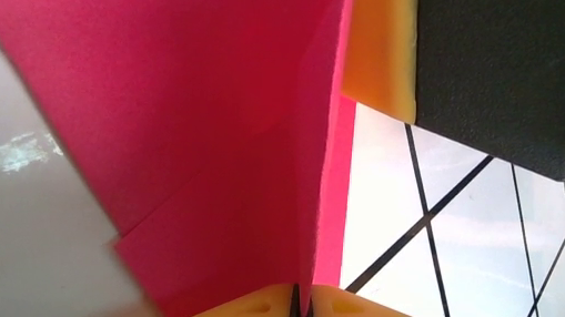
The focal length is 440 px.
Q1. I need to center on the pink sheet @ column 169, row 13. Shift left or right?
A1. Left

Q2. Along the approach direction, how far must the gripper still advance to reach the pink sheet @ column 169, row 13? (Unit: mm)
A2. 24 mm

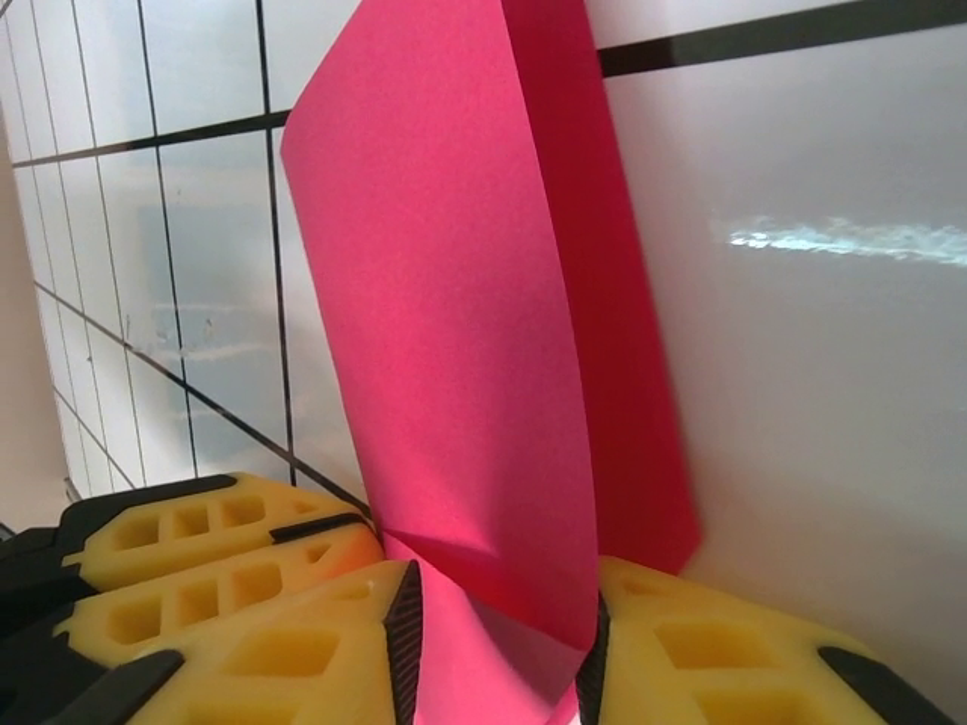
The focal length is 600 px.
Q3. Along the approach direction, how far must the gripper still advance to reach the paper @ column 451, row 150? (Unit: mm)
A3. 36 mm

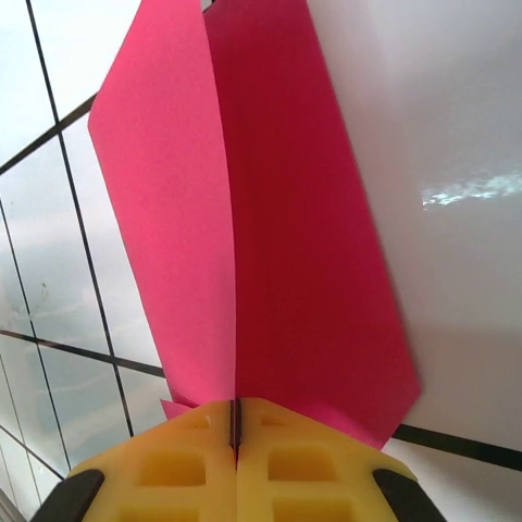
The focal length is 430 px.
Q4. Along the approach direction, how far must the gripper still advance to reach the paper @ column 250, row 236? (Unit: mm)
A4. 32 mm

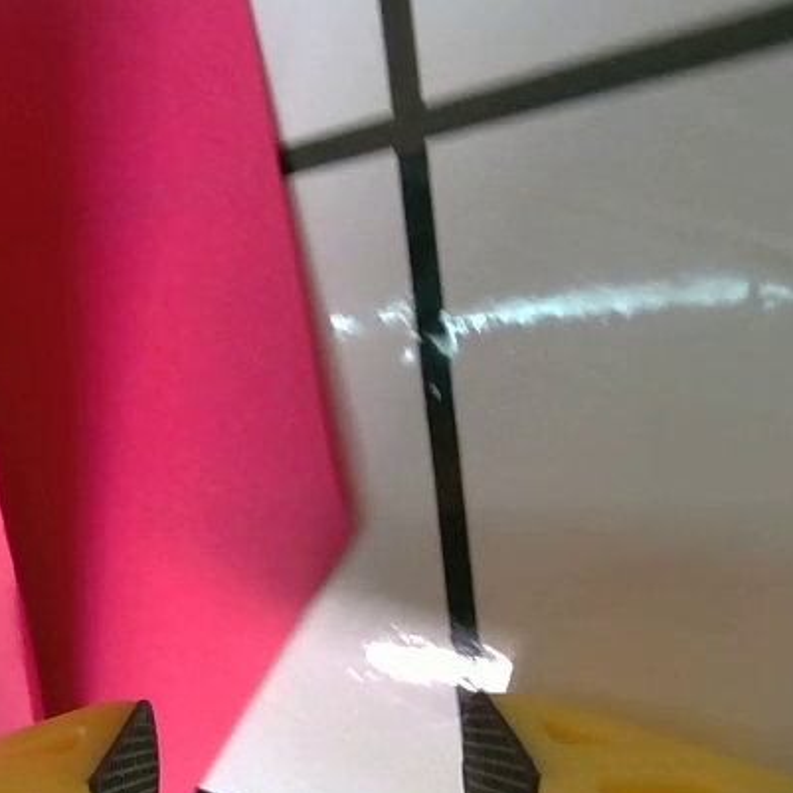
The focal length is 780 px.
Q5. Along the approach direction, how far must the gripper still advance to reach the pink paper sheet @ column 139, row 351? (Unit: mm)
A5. 46 mm

